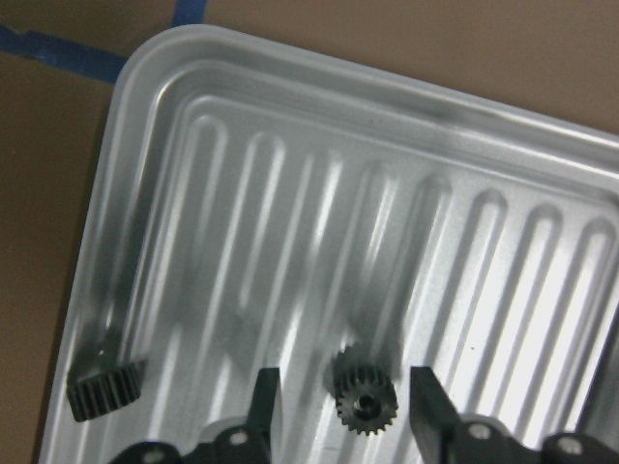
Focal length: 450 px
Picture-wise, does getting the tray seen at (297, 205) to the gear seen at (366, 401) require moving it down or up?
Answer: Down
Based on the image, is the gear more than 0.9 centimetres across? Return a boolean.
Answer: True
